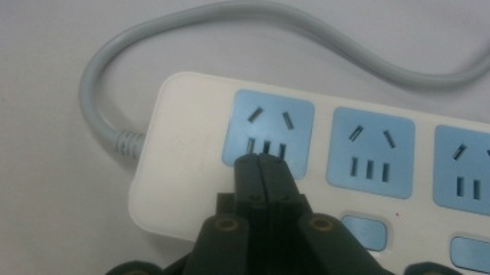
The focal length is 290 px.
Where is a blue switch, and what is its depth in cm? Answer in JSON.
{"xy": [473, 254], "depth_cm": 10.8}
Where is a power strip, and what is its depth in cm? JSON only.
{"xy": [401, 170], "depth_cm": 11.5}
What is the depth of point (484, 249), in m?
0.108
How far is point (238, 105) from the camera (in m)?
0.123
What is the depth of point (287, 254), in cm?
7.9
